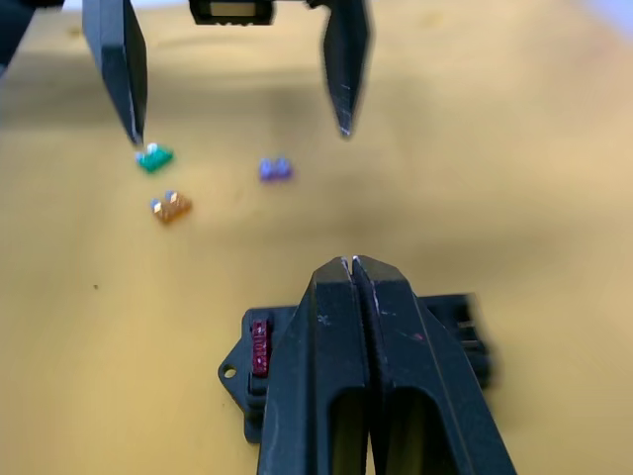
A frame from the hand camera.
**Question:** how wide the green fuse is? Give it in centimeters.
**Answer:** Approx. 1.7cm

